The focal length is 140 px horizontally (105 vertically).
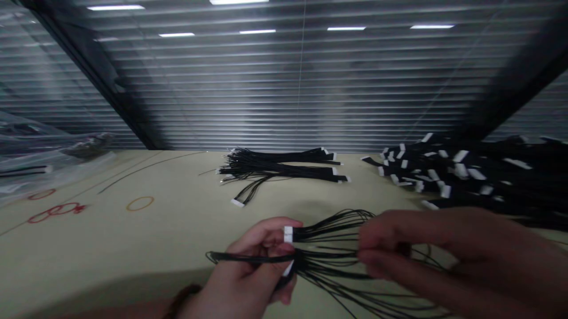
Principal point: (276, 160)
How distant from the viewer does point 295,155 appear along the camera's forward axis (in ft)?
1.461

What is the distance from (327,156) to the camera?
436 millimetres

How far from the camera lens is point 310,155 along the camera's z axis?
1.459ft

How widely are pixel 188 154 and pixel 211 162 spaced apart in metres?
0.126

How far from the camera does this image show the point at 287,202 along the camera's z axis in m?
0.278

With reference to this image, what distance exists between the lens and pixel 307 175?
35.9cm

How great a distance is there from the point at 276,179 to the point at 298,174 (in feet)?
0.191

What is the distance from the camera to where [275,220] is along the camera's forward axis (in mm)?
148

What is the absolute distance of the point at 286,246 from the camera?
13.2 cm

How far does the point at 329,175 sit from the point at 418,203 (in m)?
0.169

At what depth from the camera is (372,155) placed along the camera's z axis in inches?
17.45

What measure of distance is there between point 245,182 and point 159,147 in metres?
0.441

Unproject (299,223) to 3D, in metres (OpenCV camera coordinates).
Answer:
(0.024, 0.087, 0.146)

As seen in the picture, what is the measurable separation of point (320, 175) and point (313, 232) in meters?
0.229

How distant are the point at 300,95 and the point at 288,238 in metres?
0.602

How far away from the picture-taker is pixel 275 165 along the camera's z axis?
1.310 feet

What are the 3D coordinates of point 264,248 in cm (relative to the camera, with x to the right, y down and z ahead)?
(-1.3, 12.7, 15.3)

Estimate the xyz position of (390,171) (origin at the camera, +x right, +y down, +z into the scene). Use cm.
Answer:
(28.7, 3.7, 35.5)
